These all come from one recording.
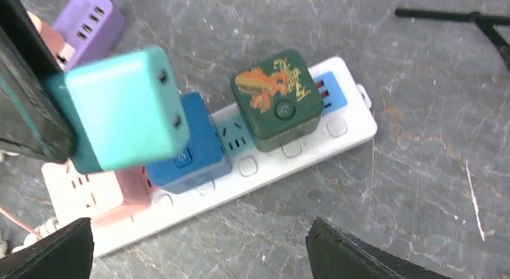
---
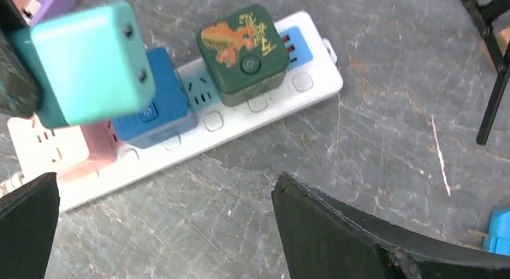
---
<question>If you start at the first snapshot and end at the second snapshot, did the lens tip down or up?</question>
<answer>down</answer>
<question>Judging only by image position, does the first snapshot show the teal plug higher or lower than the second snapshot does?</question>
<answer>lower</answer>
